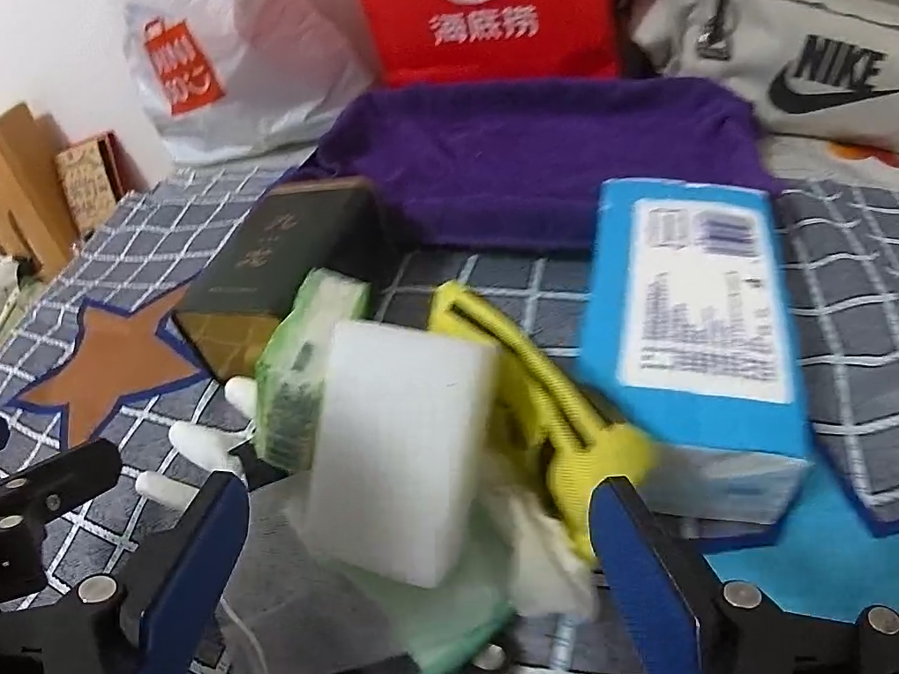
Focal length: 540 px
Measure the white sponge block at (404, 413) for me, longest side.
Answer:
About 8.0 centimeters.
